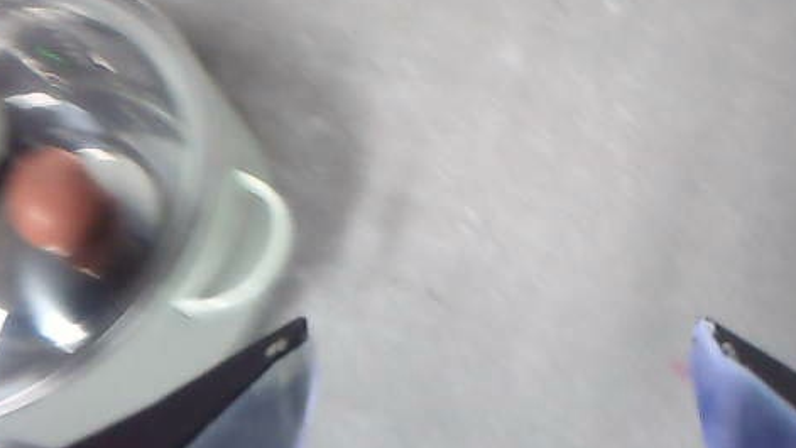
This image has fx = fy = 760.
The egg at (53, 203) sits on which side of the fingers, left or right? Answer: I'm going with left.
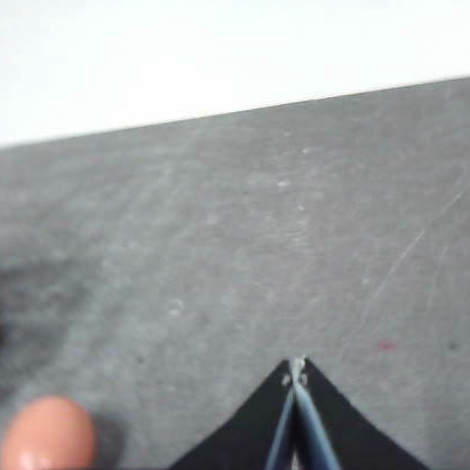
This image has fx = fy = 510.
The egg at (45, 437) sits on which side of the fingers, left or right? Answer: I'm going with left.
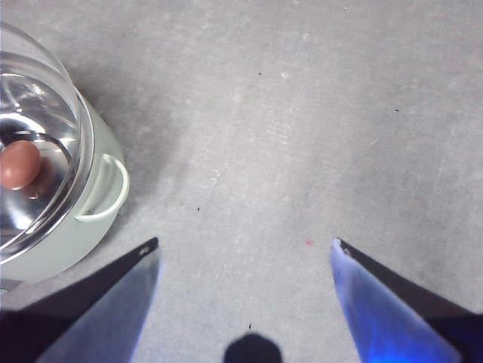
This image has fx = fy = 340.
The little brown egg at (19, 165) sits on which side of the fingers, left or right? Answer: I'm going with left.
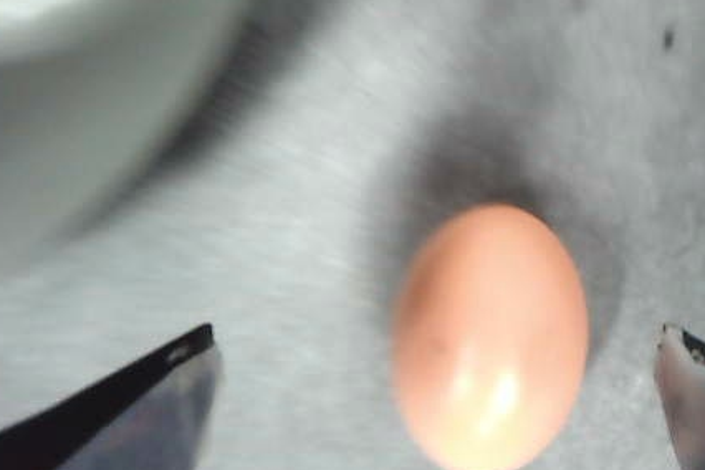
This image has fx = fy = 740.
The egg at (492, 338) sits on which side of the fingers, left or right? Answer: I'm going with right.
